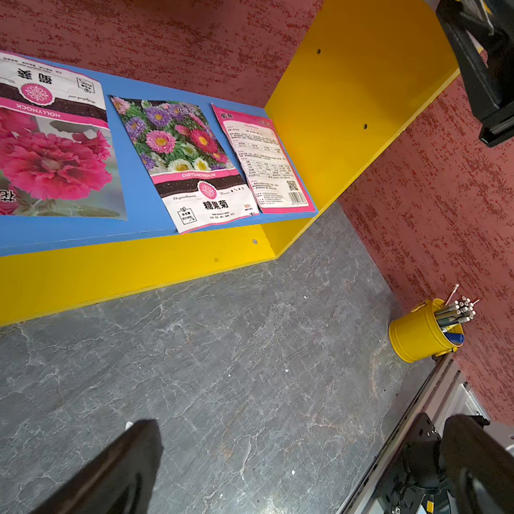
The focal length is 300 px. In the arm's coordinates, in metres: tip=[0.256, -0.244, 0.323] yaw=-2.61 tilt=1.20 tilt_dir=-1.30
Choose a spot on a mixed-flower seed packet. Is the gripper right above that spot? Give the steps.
Mixed-flower seed packet: pixel (200, 184)
Going straight down, the gripper lands at: (127, 481)
Error right in the image ~ -0.031 m, after correcting for the viewing angle (in raw pixels, the point is right of the landing spot)
Error up in the image ~ 0.257 m
Image right, in the arm's axes = (cos(yaw), sin(yaw)) = (cos(-2.61), sin(-2.61)) = (-0.862, -0.507)
Image up, in the arm's axes = (-sin(yaw), cos(yaw)) = (0.507, -0.862)
Move = error right * image right + error up * image up = -0.031 * (-0.862, -0.507) + 0.257 * (0.507, -0.862) = (0.157, -0.206) m
Target = tip + move = (0.256, -0.244) + (0.157, -0.206) = (0.413, -0.450) m
Length of the move = sqrt(0.157**2 + (-0.206)**2) = 0.259 m
Lined up (within 0.02 m)? 0.259 >= 0.02, so no
